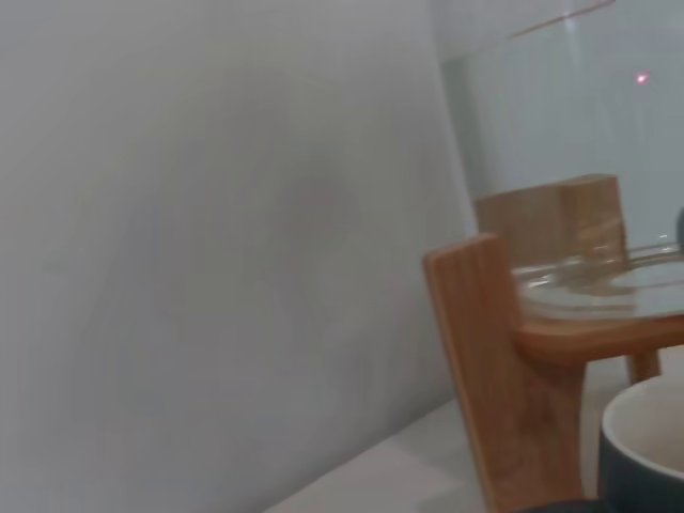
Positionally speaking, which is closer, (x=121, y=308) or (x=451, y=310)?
(x=451, y=310)

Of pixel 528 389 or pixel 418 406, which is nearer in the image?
pixel 528 389

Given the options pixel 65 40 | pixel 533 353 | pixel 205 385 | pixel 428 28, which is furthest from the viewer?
pixel 428 28

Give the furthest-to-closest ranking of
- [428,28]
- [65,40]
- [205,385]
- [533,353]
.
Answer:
[428,28] → [205,385] → [65,40] → [533,353]

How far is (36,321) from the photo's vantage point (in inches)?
12.57

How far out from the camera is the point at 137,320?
35.0cm

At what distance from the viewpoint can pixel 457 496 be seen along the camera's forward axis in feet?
1.128

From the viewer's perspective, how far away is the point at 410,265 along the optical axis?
1.533 ft

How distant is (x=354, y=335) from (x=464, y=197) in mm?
143

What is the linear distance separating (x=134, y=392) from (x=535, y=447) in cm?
20.7

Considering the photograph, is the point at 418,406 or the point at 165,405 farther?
the point at 418,406

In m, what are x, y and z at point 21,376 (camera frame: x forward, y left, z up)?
(0.318, 0.151, -0.057)

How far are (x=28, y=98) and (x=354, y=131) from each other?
200 mm

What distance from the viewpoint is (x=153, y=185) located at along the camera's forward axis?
348 mm

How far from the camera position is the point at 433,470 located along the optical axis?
0.377 meters

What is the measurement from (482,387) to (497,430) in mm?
20

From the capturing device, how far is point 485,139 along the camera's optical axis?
1.406 feet

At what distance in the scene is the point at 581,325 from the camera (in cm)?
25.3

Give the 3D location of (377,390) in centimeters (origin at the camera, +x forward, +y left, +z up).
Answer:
(45.2, -3.0, -9.1)

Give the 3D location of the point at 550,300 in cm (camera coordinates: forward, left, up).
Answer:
(29.4, -9.7, -1.9)

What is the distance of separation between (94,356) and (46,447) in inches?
1.93

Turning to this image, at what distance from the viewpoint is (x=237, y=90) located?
1.232 ft
